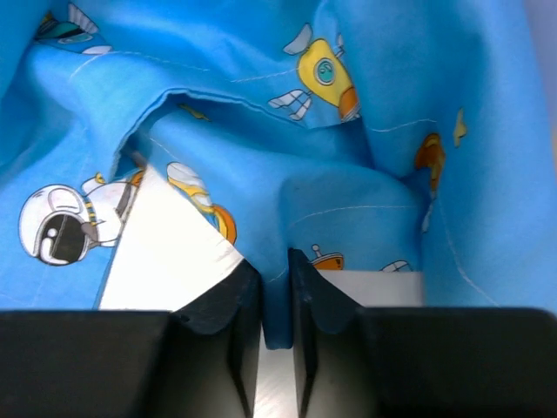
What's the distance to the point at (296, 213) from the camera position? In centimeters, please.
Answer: Somewhere near 14.1 centimeters.
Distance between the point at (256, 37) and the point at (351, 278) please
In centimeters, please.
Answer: Somewhere around 11.4 centimeters.
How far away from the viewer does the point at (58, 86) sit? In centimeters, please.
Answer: It's 12.3 centimeters away.
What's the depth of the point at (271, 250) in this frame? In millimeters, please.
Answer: Roughly 124 millimeters.
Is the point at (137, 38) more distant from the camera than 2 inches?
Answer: yep
